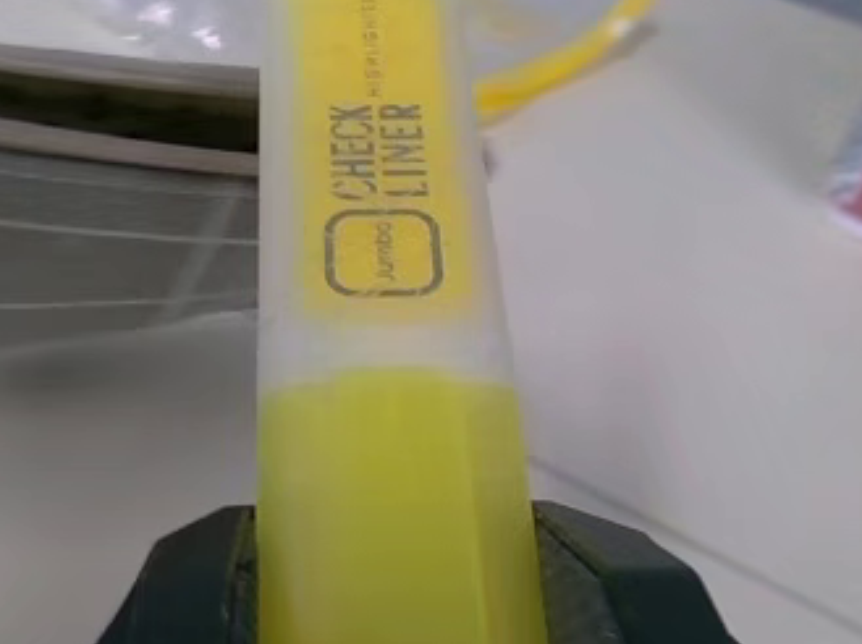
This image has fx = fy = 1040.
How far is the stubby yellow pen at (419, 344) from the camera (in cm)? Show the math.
Actual span ≈ 2.5 cm
Opposite edges: (260, 347), (506, 343)
Span in pixels = √((506 − 260)² + (347 − 343)²) = 246 px
Distance from the camera = focal length × actual span / span in pixels = 1040 × 2.5 / 246 = 10.6 cm
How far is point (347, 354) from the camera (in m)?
0.103
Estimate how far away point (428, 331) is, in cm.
10.4
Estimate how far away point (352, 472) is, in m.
0.095
